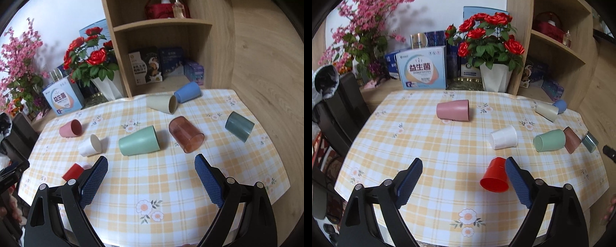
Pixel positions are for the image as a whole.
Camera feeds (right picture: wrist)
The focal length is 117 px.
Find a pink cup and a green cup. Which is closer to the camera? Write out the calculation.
Pink cup: pixel (453, 110), depth ≈ 36.8 cm
Green cup: pixel (549, 140), depth ≈ 28.6 cm
Depths: 28.6 < 36.8
Closer: green cup
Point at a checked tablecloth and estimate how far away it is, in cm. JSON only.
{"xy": [444, 152], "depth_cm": 31.8}
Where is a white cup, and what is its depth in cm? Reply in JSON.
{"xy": [503, 137], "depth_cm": 29.8}
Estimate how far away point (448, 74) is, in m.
0.69
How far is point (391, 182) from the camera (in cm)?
6.6
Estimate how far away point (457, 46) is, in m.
0.56
